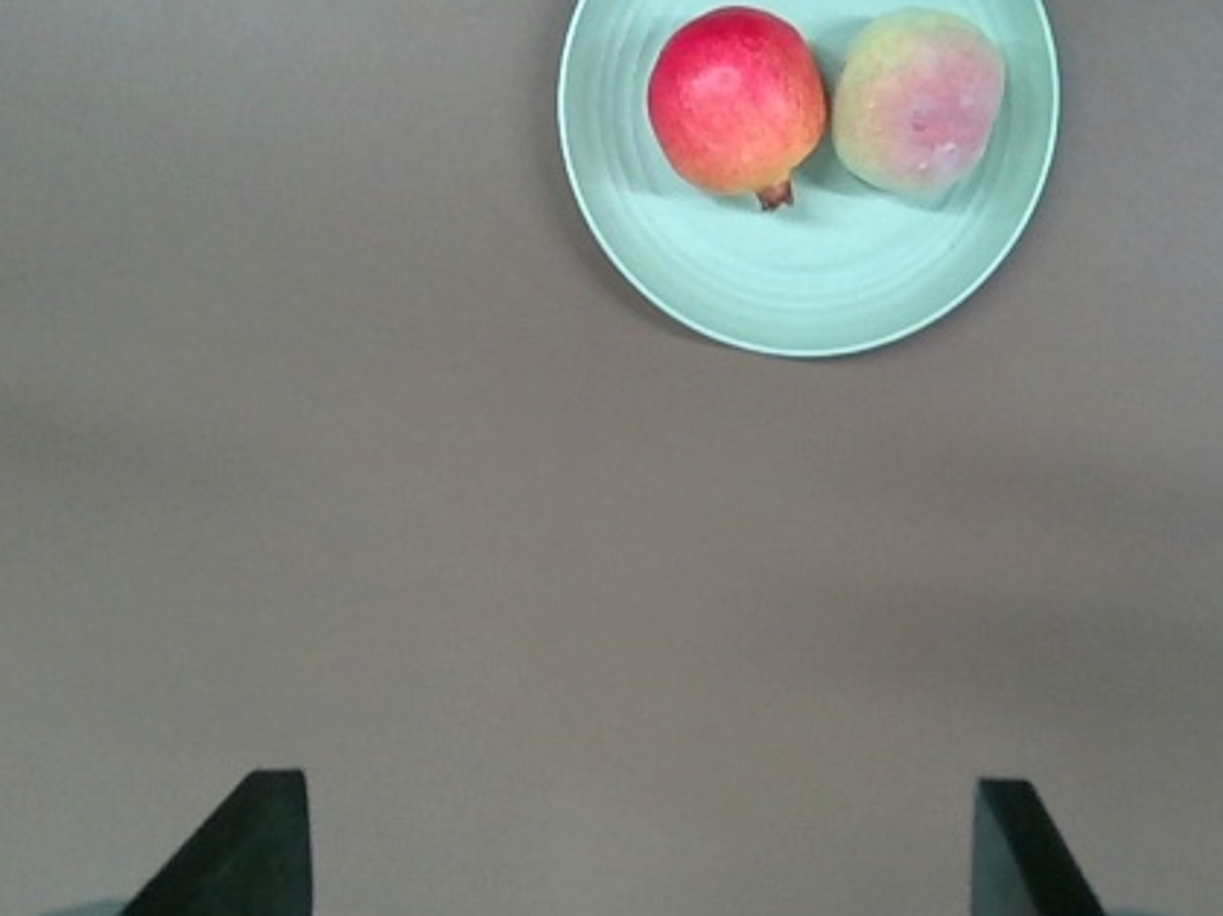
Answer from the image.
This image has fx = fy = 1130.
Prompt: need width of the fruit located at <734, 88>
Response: around 7.5cm

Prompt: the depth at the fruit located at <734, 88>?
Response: around 45.4cm

